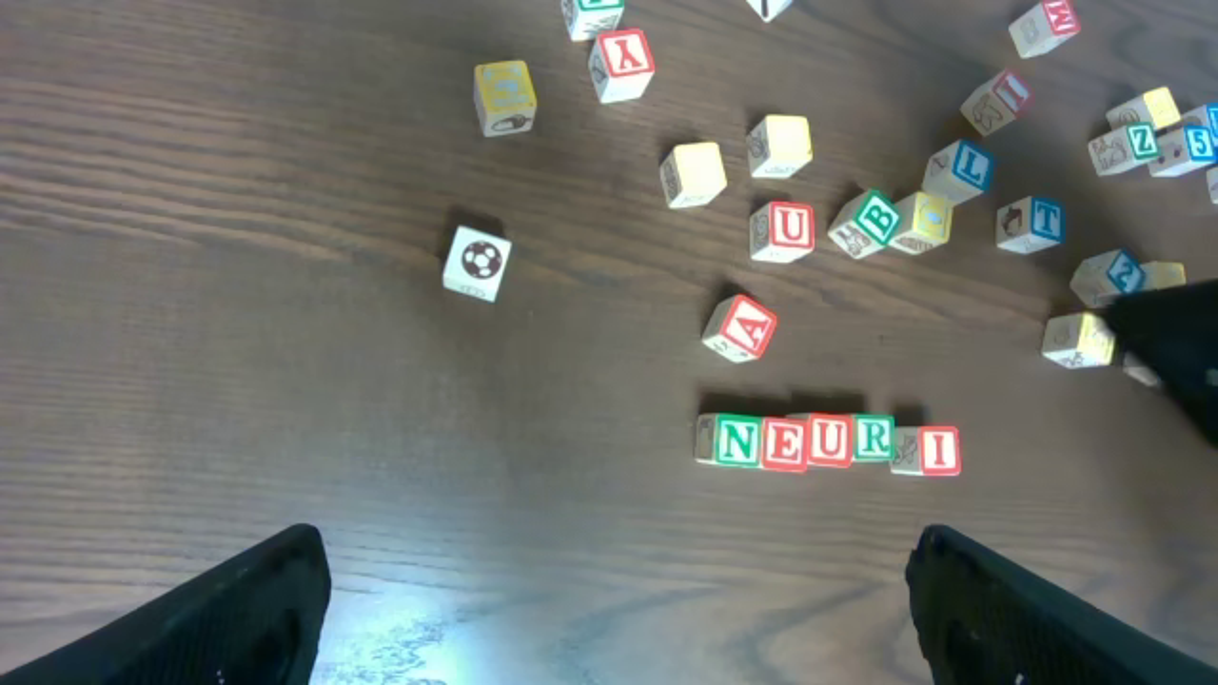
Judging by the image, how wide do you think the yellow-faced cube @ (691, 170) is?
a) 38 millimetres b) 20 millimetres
a
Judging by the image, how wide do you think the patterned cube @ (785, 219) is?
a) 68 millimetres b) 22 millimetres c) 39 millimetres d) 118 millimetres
c
